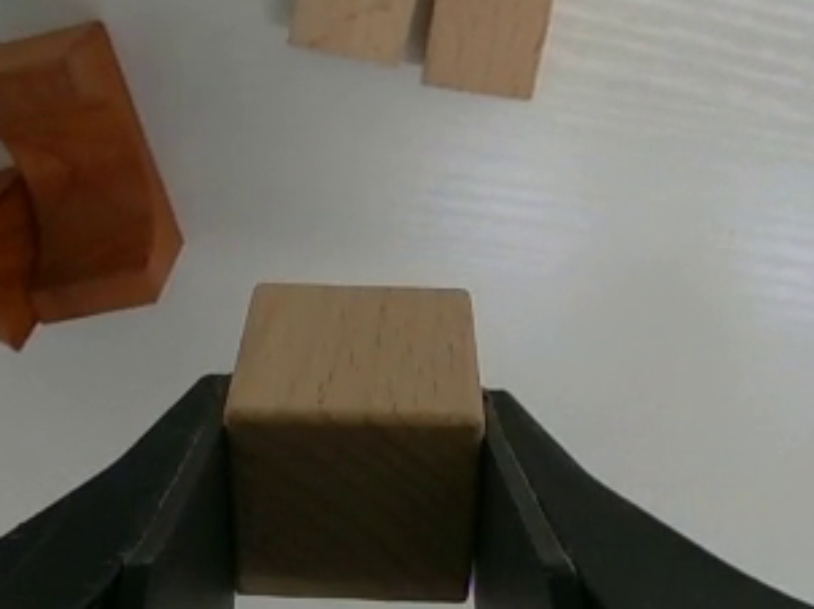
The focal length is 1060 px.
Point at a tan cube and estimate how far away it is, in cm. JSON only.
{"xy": [357, 413], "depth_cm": 11.9}
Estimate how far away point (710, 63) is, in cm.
23.9
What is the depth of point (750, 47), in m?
0.237
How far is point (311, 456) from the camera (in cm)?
12.1
